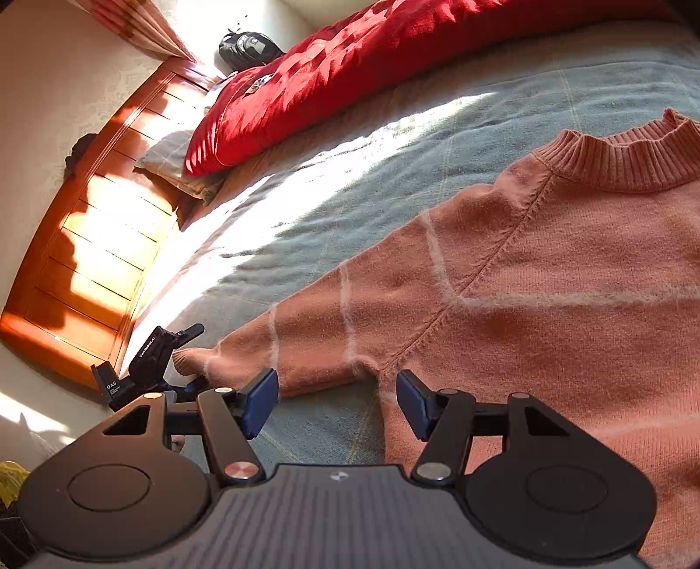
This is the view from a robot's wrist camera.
Now determine: the surface at (x=231, y=41) or the surface at (x=414, y=325), which is farther from the camera? Reply in plain English.

The surface at (x=231, y=41) is farther.

How far into the scene is the surface at (x=485, y=190), counting from the camera, in meters? Reply in plain English.

Somewhere near 0.253 m.

What depth would a depth sensor at the camera report for the surface at (x=192, y=134), in meters? Reply in plain English.

Estimated at 1.049 m.

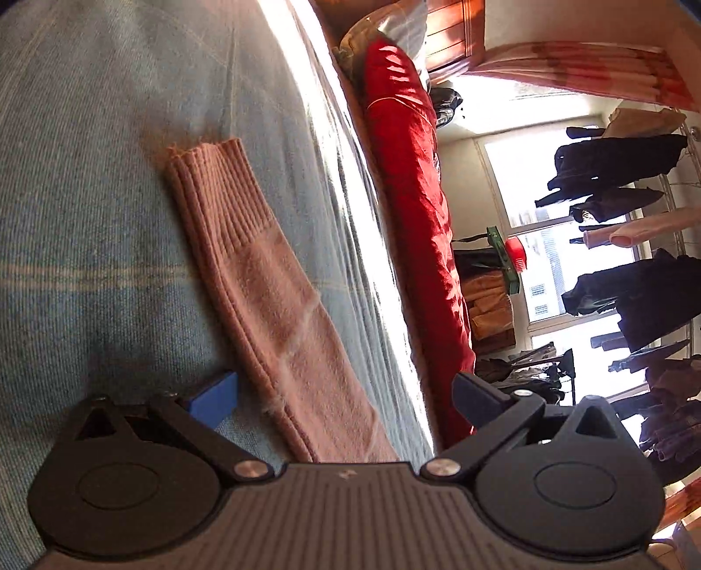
Now determine: the surface at (x=570, y=239) or the surface at (x=454, y=272), which is farther from the camera? Reply in plain English.

The surface at (x=570, y=239) is farther.

How far into the scene is the surface at (x=102, y=336), counting from the camera, in meters? Reply in plain English.

Somewhere near 0.086 m.

What depth would a depth sensor at the camera report for the surface at (x=193, y=192), in meters? Reply in plain English.

Estimated at 0.130 m.

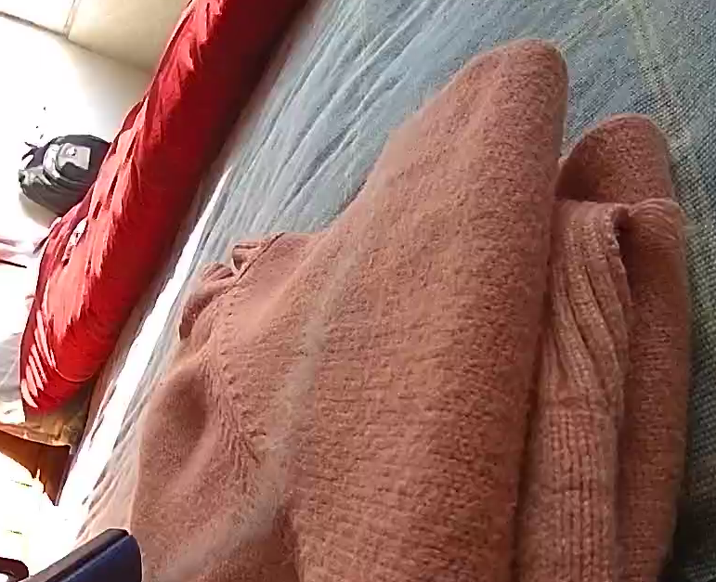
Now determine: the surface at (x=88, y=291) or the surface at (x=61, y=116), which is farther from the camera? Reply in plain English.

The surface at (x=61, y=116) is farther.

How far into the scene is the surface at (x=288, y=423), counting from the camera, in meters? Reply in plain English.

Somewhere near 0.153 m.

What depth would a depth sensor at the camera report for the surface at (x=635, y=550), in meters? Reply in plain English.

Estimated at 0.096 m.

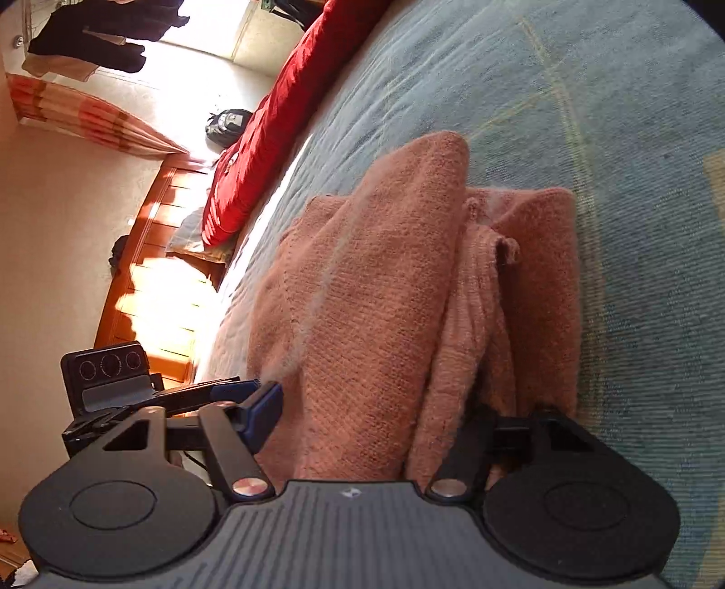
Now determine: the surface at (x=529, y=435) or the surface at (x=190, y=95), which is farther from the camera? Reply in plain English.

The surface at (x=190, y=95) is farther.

How far into the scene is the surface at (x=187, y=347), counting from the camera, in meters? Reply in plain English.

Somewhere near 1.434 m.

What depth would a depth sensor at the camera report for the surface at (x=377, y=289), in meters? Reply in plain English.

Estimated at 0.112 m.

